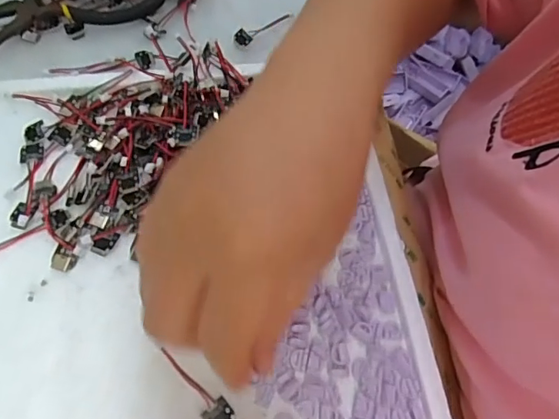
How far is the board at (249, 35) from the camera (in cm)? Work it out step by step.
Endpoints: (238, 45), (288, 12)
Actual span ≈ 4.2 cm
Apparent span = √((288 − 238)² + (45 − 12)²) = 60 px
Focal length ≈ 510 px
Depth = focal length × actual span ÷ apparent span = 510 × 4.2 ÷ 60 = 35.7 cm
